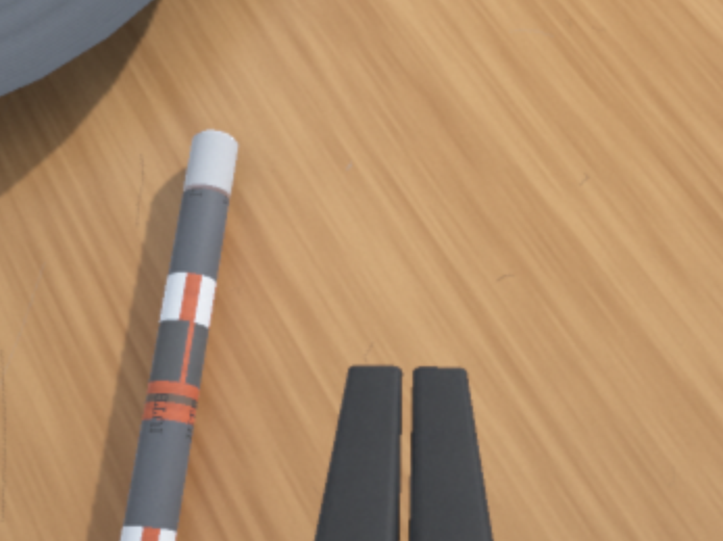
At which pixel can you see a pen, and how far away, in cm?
[167, 419], 20.8 cm

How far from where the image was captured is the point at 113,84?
0.248 m

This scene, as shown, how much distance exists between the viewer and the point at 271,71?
24.5 cm

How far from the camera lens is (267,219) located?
0.759 ft

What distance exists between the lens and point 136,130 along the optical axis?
0.243 m

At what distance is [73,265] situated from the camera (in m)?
0.233

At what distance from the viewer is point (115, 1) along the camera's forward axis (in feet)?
0.768

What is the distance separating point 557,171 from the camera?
0.227m
